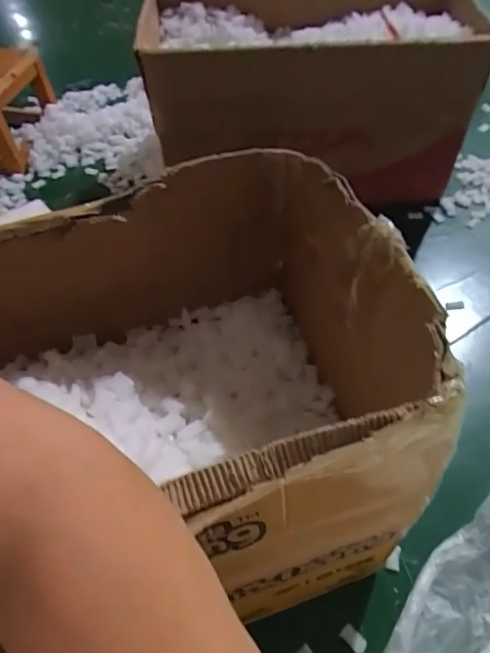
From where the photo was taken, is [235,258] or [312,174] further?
[235,258]

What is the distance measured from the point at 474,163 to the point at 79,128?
3.146 feet

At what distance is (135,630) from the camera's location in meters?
0.182

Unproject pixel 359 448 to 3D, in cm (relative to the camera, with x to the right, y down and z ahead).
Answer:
(6.7, 7.2, 27.0)

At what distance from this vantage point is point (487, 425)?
0.716m

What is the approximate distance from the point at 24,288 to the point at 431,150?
782 millimetres

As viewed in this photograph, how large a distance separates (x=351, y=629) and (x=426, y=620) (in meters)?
0.087

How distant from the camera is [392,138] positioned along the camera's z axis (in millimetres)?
934

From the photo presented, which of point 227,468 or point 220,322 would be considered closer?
point 227,468

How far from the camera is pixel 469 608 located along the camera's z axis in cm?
54.2

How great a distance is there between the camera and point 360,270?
0.407m

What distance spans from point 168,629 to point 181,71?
2.716 feet

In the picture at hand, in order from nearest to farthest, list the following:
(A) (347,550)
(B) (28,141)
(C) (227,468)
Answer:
(C) (227,468) → (A) (347,550) → (B) (28,141)

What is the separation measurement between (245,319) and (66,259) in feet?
0.825

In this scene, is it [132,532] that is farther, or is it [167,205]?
[167,205]

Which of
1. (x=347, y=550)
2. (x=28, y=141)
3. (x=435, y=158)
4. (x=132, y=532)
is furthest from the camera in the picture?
(x=28, y=141)

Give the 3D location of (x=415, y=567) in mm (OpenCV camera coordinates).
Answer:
(216, 305, 575)

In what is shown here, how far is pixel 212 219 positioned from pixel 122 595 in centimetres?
44.9

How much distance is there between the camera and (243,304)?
1.992ft

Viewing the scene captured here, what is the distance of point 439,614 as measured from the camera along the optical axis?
1.756ft

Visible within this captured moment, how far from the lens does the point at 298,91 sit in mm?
889

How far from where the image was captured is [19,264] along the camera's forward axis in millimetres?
638

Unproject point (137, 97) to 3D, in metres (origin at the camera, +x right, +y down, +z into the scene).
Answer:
(-0.280, -0.599, 1.284)
